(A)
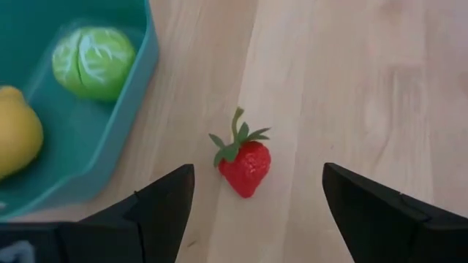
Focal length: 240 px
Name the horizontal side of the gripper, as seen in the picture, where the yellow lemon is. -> left
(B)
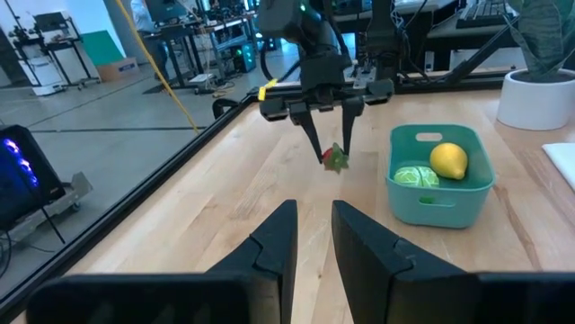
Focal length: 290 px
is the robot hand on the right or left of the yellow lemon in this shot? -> left
